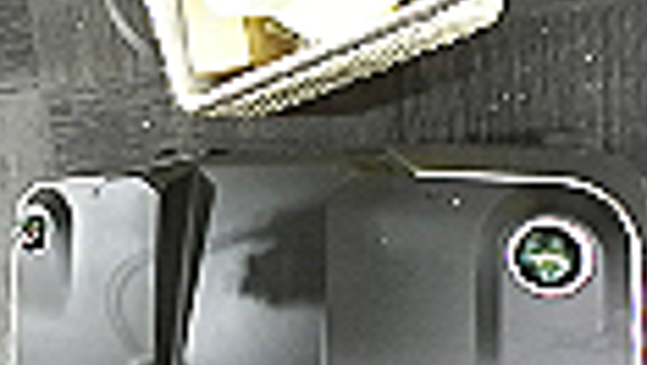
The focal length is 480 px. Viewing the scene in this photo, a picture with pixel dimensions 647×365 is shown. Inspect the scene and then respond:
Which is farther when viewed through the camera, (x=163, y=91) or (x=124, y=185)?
(x=163, y=91)

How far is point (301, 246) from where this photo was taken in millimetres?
462

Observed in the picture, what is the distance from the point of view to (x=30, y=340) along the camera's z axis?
0.574 m

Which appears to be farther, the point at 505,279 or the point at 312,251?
the point at 312,251

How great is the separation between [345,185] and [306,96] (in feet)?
0.985

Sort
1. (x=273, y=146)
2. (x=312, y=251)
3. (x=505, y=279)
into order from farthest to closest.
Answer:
1. (x=273, y=146)
2. (x=312, y=251)
3. (x=505, y=279)

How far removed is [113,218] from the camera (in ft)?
1.706

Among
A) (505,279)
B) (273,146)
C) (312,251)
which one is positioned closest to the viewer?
(505,279)

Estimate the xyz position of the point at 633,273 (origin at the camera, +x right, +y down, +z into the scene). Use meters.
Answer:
(0.206, 0.061, 0.314)

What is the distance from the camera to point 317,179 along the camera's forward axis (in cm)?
46.4

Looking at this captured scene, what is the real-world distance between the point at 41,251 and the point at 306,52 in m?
0.375

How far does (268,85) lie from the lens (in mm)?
564

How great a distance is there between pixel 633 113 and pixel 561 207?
0.287m

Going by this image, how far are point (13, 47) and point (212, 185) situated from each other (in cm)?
71.3

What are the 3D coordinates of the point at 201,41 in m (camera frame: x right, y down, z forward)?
(-0.146, -0.169, 0.581)

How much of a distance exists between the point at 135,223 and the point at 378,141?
1.076 feet

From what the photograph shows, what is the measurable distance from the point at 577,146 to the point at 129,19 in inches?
28.47

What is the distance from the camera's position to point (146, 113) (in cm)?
83.1

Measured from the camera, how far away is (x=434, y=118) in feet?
2.058

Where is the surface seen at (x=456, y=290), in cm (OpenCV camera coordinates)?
(10.0, 8.1, 36.0)

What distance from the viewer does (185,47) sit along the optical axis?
0.605 meters

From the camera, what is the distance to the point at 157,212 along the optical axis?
0.495 m

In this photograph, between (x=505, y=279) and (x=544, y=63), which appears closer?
(x=505, y=279)
